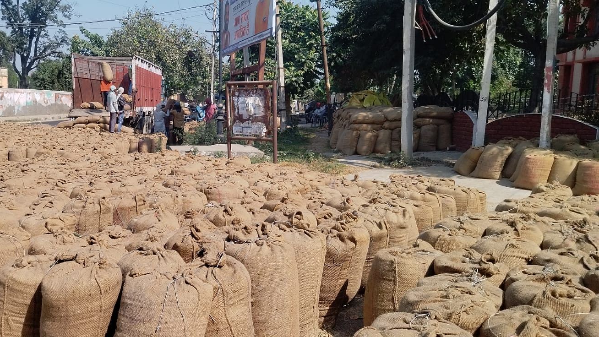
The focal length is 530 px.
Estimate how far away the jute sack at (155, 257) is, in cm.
298.0
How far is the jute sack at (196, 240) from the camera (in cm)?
334.8
